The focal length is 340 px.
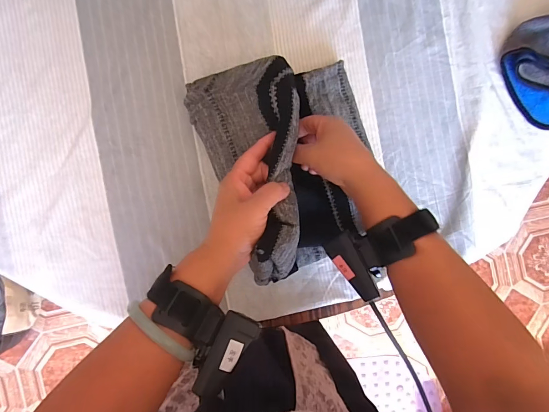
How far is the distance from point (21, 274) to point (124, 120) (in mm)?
216

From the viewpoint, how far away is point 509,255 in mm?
1270

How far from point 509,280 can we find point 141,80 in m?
1.409

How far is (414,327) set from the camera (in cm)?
29.0

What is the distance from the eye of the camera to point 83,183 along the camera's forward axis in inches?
15.73

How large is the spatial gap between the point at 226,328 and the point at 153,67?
1.040ft

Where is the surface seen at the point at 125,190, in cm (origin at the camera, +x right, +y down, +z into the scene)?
(-18.0, -1.9, 40.6)

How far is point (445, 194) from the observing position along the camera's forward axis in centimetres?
44.6

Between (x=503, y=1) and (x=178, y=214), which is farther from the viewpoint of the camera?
(x=503, y=1)

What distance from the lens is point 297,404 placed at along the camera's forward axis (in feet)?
1.144

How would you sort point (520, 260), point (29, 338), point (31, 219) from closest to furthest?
1. point (31, 219)
2. point (29, 338)
3. point (520, 260)

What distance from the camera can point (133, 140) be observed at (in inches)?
16.09

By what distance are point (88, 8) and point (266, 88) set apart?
0.248 meters

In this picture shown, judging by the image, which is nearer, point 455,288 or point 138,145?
point 455,288

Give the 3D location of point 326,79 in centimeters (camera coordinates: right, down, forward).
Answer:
(6.3, -15.4, 41.0)

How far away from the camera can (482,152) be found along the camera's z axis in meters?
0.449

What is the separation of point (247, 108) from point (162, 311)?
22.0 centimetres

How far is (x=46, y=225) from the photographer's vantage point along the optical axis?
0.396 meters

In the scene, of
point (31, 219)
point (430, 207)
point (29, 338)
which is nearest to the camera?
point (31, 219)

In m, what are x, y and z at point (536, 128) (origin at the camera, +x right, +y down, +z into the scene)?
(0.356, -0.105, 0.459)

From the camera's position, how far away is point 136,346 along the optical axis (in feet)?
0.824

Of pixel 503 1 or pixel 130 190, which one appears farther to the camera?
pixel 503 1

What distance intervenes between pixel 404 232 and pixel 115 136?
1.118 ft
